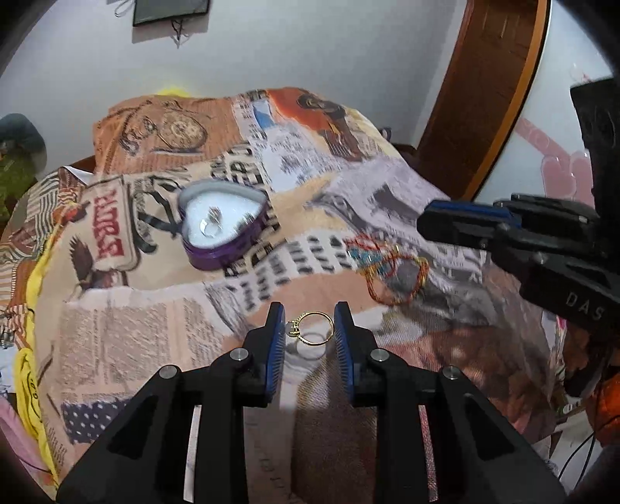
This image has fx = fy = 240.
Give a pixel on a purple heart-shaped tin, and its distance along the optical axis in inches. x=222, y=226, 8.8 inches
